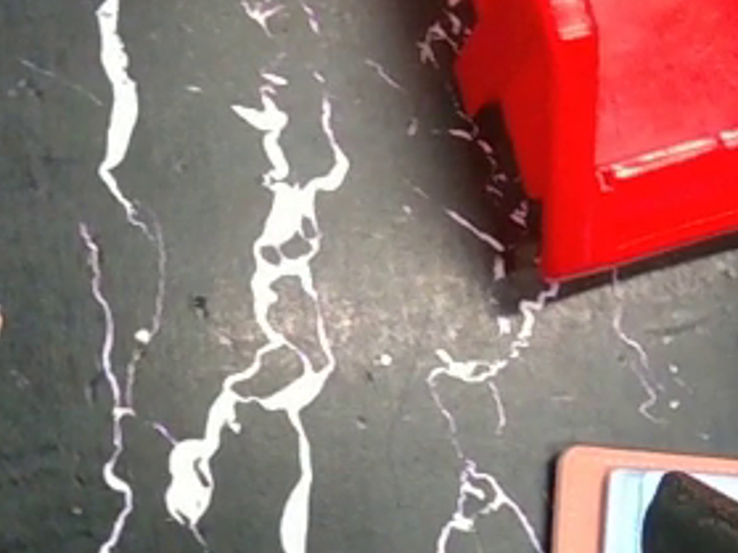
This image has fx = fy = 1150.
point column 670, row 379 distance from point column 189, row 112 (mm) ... 142
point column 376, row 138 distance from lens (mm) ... 301
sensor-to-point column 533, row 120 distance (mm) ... 277
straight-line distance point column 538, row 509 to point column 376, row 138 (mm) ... 104
